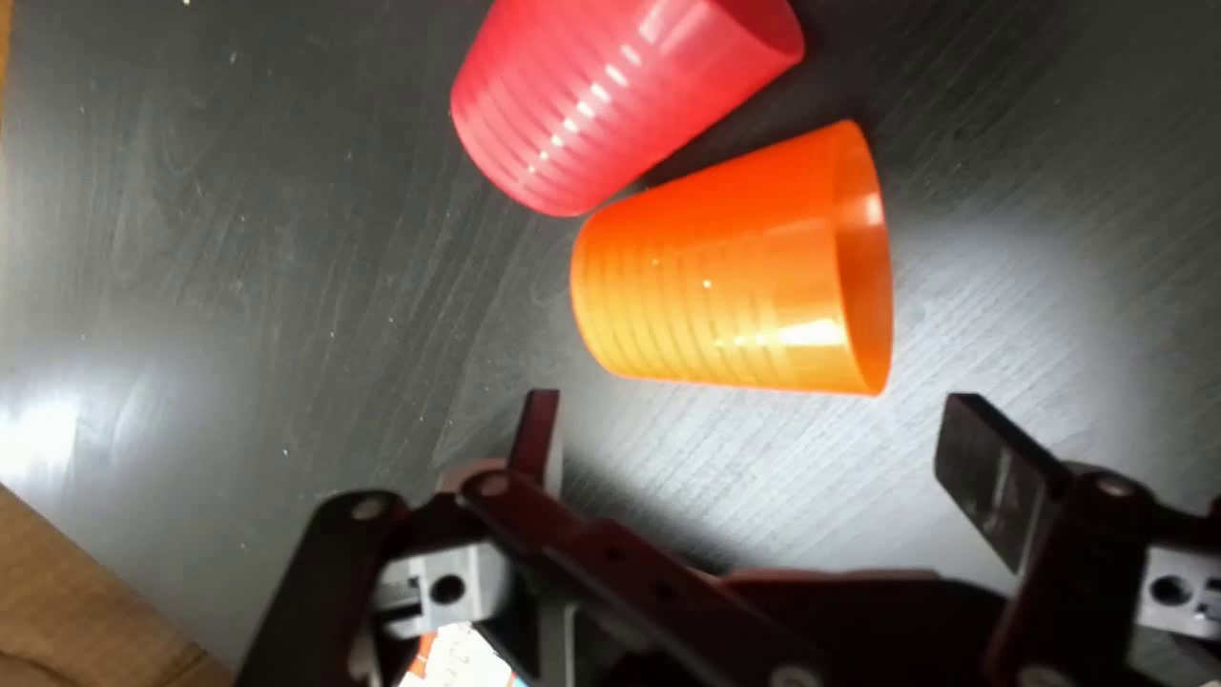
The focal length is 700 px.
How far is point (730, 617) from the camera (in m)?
0.078
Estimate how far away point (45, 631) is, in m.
0.937
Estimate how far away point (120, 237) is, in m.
0.349
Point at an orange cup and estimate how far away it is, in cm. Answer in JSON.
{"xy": [720, 282], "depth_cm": 17.7}
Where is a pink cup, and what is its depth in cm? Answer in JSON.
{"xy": [605, 99], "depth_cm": 18.0}
